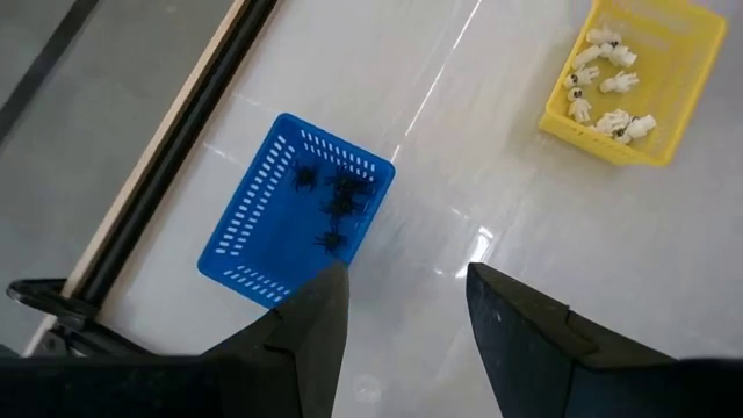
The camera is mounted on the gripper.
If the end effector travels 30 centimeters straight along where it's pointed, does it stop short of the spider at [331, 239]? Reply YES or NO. NO
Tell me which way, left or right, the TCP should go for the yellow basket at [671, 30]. right
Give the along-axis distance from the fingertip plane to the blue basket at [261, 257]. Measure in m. 0.229
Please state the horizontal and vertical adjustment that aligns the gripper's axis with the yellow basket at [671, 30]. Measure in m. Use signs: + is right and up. 0.272, 0.098
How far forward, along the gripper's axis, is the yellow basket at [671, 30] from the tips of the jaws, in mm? 299
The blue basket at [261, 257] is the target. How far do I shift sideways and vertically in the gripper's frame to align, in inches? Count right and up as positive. -4.7, -4.3
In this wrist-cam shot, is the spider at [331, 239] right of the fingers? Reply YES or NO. NO
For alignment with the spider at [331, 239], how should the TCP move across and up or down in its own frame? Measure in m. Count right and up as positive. -0.053, -0.092
